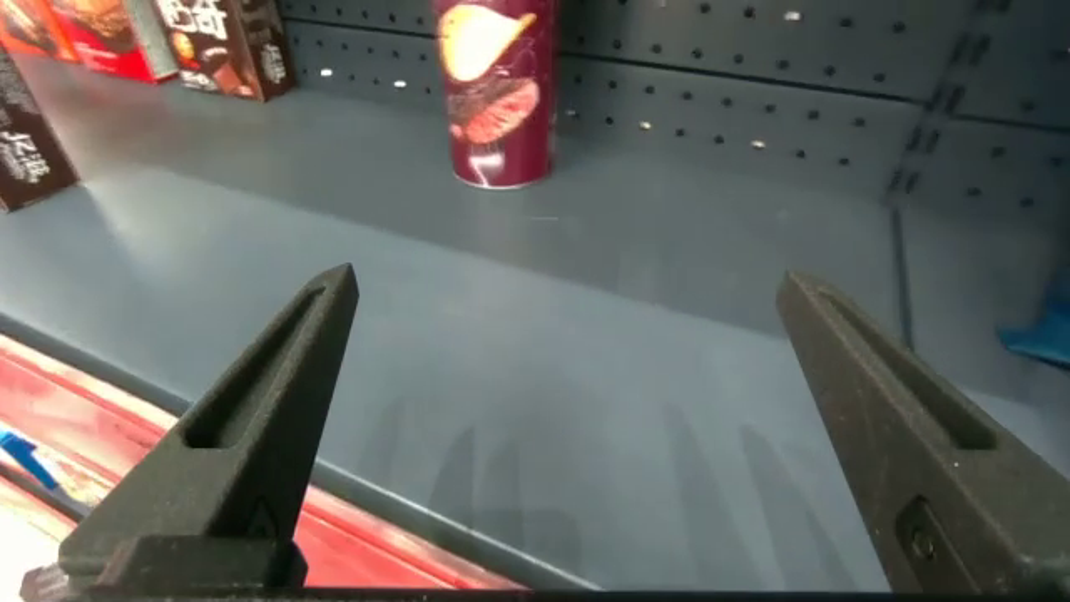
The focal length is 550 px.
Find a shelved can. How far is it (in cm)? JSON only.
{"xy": [495, 32], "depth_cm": 29.7}
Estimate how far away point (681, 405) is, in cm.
22.6
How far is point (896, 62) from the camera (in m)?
0.319
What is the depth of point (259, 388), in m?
0.089
